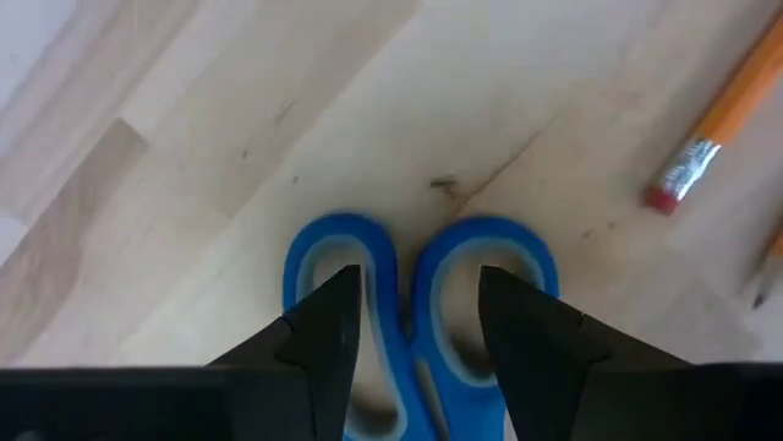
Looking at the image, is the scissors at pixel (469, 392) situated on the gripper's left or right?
right

